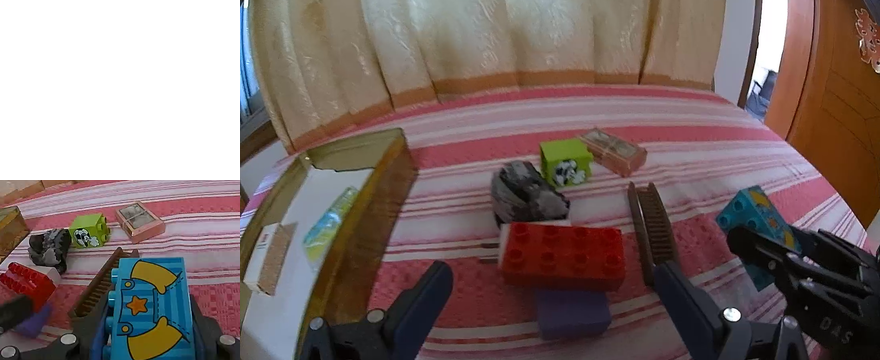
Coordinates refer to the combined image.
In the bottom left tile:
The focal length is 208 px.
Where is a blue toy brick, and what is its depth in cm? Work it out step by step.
Position in the image: (153, 310)
Endpoints: (113, 316), (192, 315)
Apparent size = √((192 − 113)² + (316 − 315)²) = 79 px
Actual size ≈ 3.8 cm
Distance = focal length × actual size ÷ apparent size = 208 × 3.8 ÷ 79 = 10.0 cm
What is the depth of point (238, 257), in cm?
19.1
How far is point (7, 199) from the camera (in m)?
0.55
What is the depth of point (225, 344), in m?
0.07
